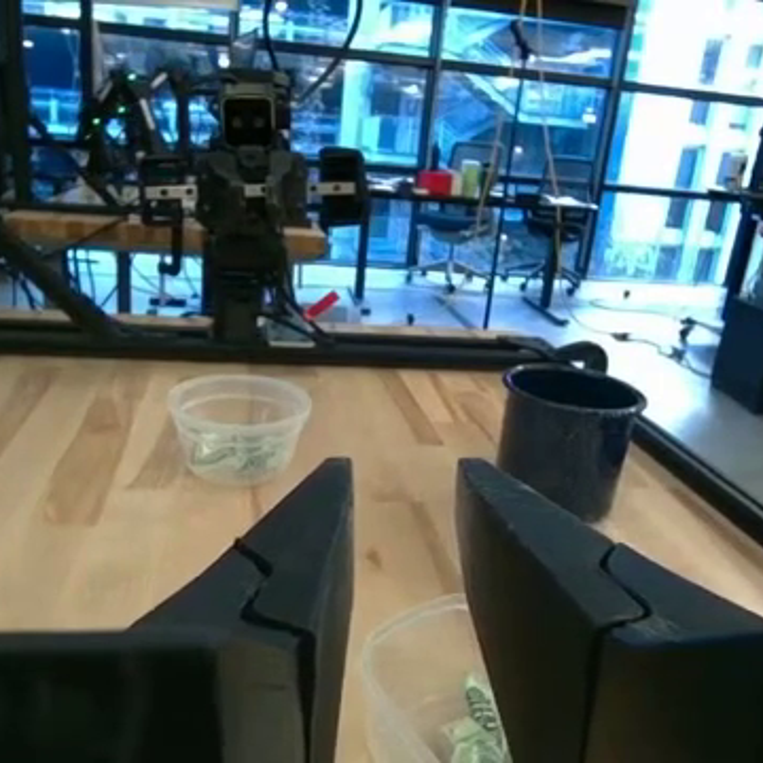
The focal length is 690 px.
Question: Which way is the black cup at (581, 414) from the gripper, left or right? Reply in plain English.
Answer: Looks like right.

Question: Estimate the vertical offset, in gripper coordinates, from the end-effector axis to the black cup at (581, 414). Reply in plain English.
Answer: Move 5.0 inches down.

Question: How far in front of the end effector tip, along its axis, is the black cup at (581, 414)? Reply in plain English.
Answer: Around 12.7 inches to go.

